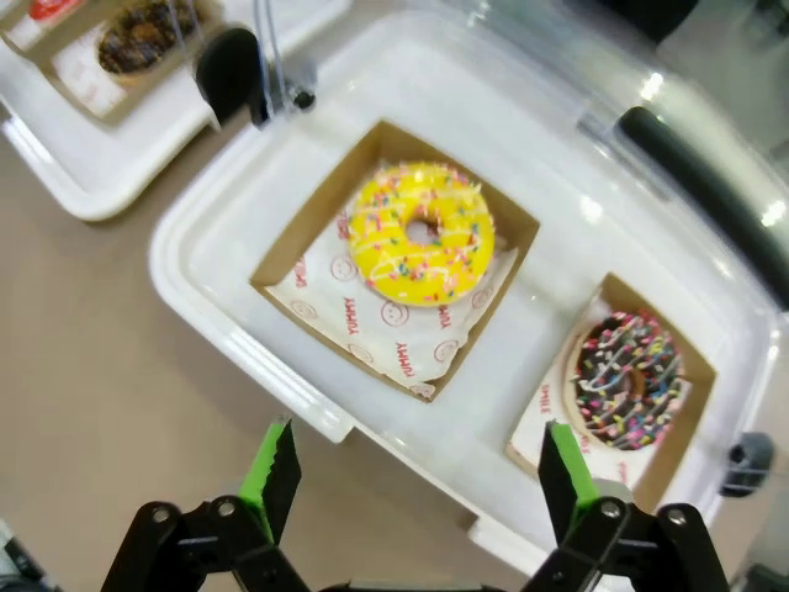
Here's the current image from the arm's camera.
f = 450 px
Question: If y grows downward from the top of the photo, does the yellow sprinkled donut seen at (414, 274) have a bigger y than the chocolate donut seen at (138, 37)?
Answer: yes

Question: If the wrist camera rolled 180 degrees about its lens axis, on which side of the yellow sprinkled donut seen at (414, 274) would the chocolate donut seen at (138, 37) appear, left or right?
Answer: right

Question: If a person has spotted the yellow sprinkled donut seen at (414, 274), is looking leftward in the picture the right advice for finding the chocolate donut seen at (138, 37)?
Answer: yes

